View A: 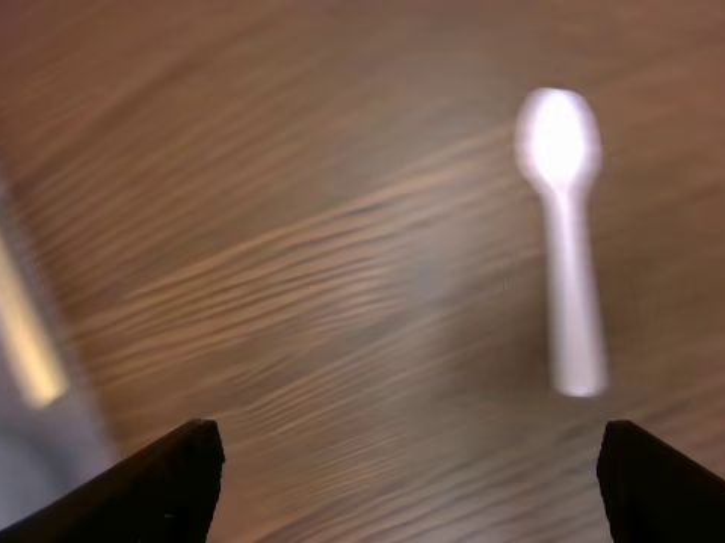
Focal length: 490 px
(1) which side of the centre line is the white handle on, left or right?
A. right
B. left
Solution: A
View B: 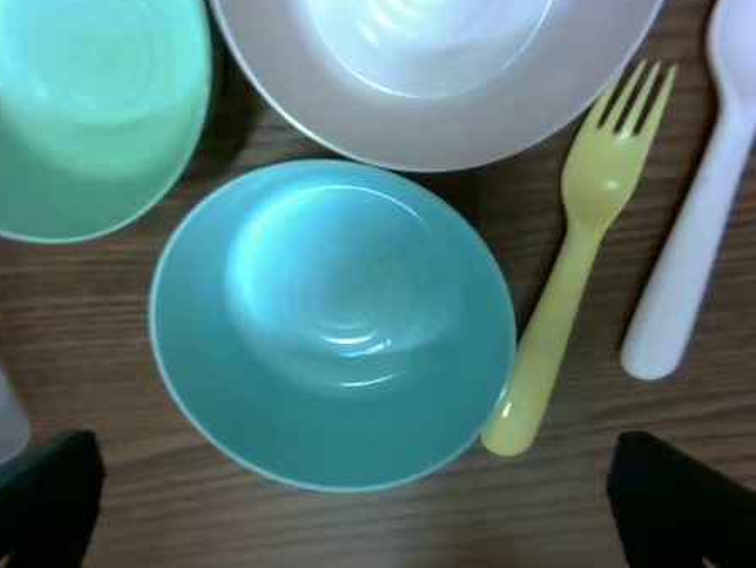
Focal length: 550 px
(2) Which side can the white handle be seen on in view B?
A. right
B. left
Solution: A
